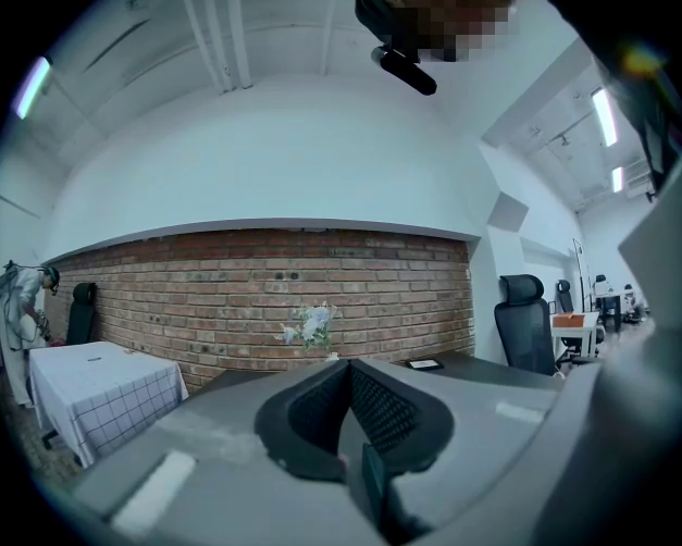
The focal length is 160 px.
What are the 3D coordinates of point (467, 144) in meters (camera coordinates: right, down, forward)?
(0.846, -0.871, 0.766)

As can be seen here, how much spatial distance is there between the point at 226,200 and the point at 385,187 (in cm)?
73.8

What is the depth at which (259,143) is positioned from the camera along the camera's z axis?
2.234 feet

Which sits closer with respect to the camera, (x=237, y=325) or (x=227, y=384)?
(x=227, y=384)

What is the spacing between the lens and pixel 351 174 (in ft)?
2.341

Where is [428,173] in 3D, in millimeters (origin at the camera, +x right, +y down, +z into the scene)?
(501, -576, 796)

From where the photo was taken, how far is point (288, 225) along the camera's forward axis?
70.3 centimetres

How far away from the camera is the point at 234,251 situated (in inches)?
27.80

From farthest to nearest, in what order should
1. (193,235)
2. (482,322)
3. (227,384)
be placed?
(482,322), (193,235), (227,384)

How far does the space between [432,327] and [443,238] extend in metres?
0.533

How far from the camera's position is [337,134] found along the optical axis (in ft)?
2.472

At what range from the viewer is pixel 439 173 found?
815mm

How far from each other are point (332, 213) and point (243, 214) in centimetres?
37.9

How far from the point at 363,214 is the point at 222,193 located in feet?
2.147

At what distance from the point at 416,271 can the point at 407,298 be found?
0.156 m

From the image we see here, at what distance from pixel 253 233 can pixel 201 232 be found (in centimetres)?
30.4

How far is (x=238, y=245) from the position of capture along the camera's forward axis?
2.343ft

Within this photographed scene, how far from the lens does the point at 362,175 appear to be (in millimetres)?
721

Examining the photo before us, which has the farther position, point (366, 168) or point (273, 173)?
point (366, 168)

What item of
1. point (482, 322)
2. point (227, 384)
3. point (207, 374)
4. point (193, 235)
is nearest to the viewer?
point (227, 384)

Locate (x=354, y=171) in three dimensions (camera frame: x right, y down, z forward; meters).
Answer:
(0.063, -0.493, 0.718)

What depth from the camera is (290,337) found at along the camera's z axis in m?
0.507
